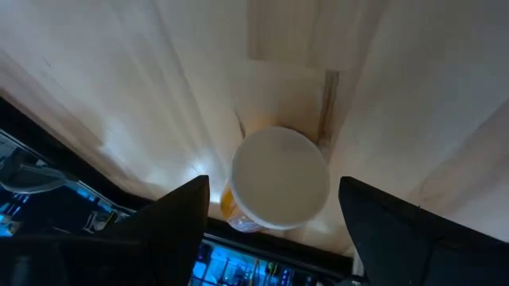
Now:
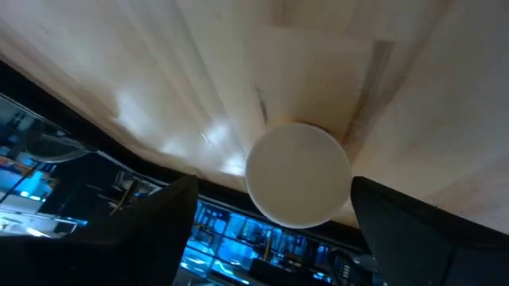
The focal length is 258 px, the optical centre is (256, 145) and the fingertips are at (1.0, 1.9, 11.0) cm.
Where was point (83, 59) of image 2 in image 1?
[78, 89]
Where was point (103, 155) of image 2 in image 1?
[84, 186]
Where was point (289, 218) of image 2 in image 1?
[275, 219]
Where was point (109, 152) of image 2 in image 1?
[90, 183]
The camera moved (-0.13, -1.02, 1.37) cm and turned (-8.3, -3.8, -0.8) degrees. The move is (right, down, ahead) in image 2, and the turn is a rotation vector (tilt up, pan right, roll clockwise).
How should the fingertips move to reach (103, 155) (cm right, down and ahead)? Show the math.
Match in image 1: (84, 186)
Lens distortion: small, but there's too little parallax to triangulate reliably
Depth by eye ≈ 29.4 cm
Right of the camera = (x − centre x) × depth / focal length = (103 − 256) × 29.4 / 258 = -17.4 cm
Down from the camera = (y − centre y) × depth / focal length = (155 − 145) × 29.4 / 258 = 1.1 cm
Offset = (right, down, depth) − fingertips = (-17.4, 1.1, 29.4) − (1.0, 1.9, 11.0) = (-18.4, -0.8, 18.4) cm
Would the fingertips close on that exact spot? no
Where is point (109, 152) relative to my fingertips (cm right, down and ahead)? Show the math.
Match in image 1: (90, 183)
Lens distortion: small
Corrected for the turn = (90, 183) rotated by (8.3, 3.8, 0.8) degrees = (114, 143)
Parallax in y = 143 − 152 = -9 px, too small to triangulate
Depth by eye ≈ 29.6 cm
Right of the camera = (x − centre x) × depth / focal length = (109 − 256) × 29.6 / 258 = -16.9 cm
Down from the camera = (y − centre y) × depth / focal length = (152 − 145) × 29.6 / 258 = 0.8 cm
Offset = (right, down, depth) − fingertips = (-16.9, 0.8, 29.6) − (1.0, 1.9, 11.0) = (-17.9, -1.1, 18.6) cm
Would the fingertips close on that exact spot? no
